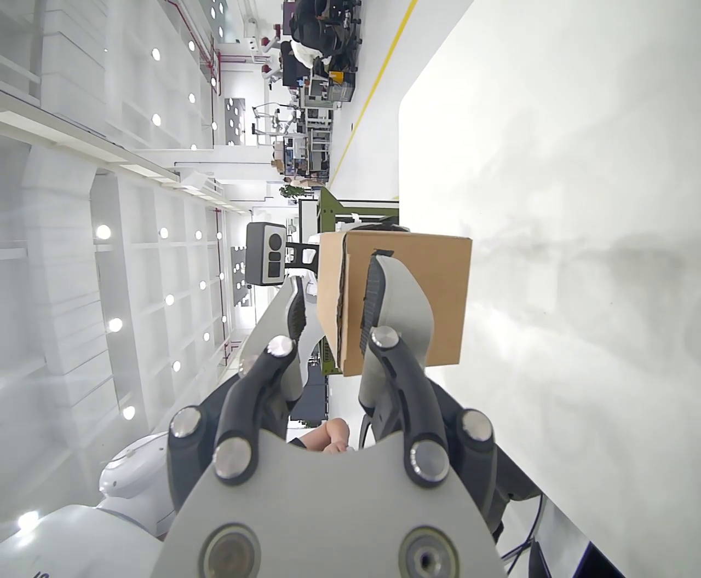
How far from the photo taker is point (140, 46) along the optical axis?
387.7 centimetres

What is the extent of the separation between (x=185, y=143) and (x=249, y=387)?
672.7cm

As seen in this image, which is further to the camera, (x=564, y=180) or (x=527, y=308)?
(x=527, y=308)

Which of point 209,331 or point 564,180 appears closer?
point 564,180

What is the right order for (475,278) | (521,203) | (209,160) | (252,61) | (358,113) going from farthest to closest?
(252,61) → (209,160) → (358,113) → (475,278) → (521,203)

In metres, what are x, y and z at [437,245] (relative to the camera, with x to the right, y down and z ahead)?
(0.057, -0.019, 0.158)

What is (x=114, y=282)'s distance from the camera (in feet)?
12.957

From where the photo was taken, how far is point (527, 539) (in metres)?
0.541

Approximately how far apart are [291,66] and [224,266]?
15.964 ft

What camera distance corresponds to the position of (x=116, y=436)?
357.3cm

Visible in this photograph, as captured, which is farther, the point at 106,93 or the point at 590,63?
the point at 106,93

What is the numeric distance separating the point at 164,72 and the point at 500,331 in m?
6.625

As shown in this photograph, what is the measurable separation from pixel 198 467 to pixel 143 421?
5.633m

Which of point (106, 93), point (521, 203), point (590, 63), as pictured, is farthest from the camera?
point (106, 93)

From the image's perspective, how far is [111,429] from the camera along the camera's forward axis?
352.8 cm

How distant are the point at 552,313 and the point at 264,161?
5.310m

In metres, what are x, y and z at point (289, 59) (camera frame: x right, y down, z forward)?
(-0.642, -2.555, 2.965)

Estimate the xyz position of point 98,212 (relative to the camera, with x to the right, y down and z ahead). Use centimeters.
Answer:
(-386.3, -100.9, 391.3)

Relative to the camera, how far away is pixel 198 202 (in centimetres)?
612.8

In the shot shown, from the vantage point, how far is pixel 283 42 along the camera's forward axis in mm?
2871

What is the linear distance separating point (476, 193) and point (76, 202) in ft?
16.788

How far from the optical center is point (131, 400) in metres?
3.926

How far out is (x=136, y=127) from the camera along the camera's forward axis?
4.026 meters
